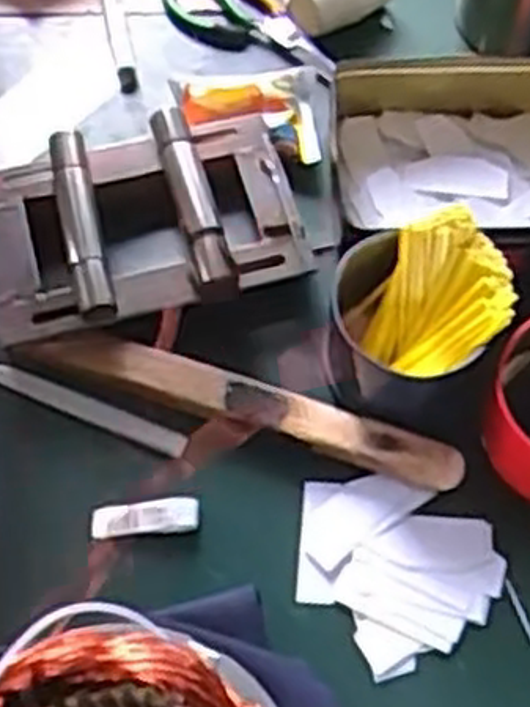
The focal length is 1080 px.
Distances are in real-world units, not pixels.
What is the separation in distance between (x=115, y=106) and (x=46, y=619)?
1.504 feet

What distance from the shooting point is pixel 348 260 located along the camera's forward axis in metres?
0.658

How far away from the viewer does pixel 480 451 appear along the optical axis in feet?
2.143

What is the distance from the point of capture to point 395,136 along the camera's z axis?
0.764 metres

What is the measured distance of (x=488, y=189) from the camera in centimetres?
72.5

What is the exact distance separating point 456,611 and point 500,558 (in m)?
0.041

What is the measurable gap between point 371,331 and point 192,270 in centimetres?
12.1

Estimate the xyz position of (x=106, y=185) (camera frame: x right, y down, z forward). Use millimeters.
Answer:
(-107, -115, 735)

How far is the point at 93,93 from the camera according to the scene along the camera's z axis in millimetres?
811

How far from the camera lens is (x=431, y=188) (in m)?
0.731

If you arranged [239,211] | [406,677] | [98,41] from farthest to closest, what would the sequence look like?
[98,41], [239,211], [406,677]

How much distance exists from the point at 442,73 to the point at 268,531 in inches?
13.44

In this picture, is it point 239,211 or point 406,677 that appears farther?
point 239,211

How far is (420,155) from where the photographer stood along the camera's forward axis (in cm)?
74.9

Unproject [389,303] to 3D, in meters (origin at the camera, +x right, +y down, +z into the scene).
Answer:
(0.077, -0.031, 0.665)

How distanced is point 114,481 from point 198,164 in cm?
22.2

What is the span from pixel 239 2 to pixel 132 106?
131mm

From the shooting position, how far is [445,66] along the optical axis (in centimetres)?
74.5

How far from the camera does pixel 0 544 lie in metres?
0.652

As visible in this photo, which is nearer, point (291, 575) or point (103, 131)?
point (291, 575)

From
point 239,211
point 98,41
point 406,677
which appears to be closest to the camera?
point 406,677

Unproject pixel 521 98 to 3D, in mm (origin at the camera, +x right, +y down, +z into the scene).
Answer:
(187, -186, 763)
